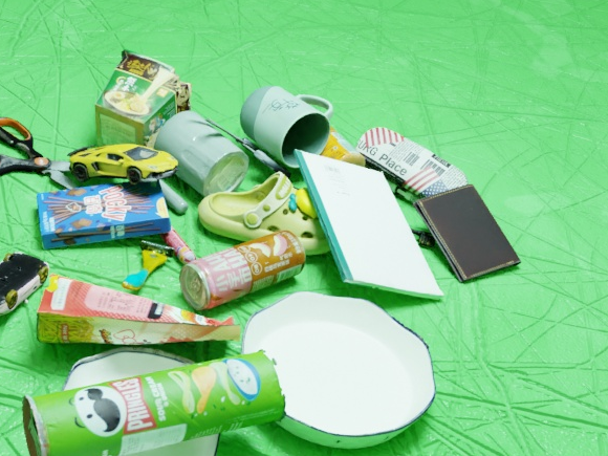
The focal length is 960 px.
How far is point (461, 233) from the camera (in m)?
1.208
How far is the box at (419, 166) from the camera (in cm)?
130.3
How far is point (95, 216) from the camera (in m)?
1.169
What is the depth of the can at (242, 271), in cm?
111.4
